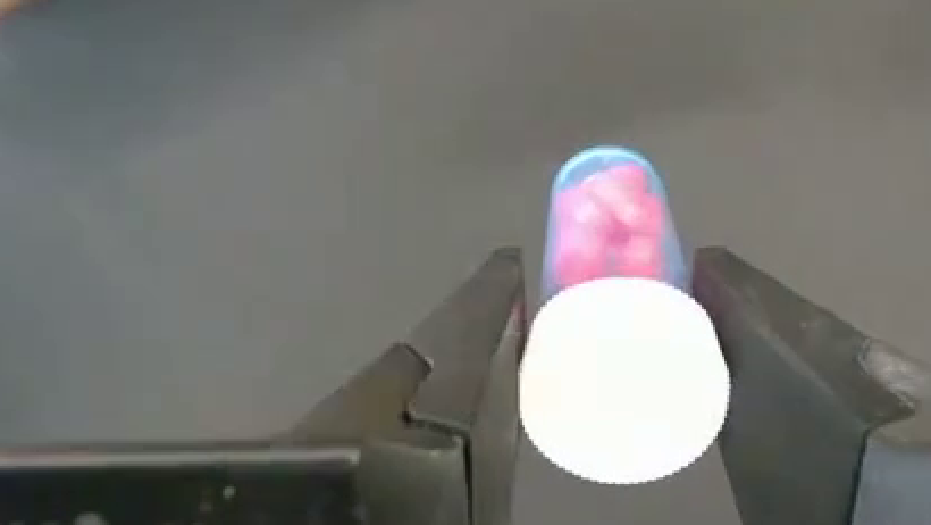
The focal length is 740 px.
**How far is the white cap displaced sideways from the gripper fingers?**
3 millimeters left

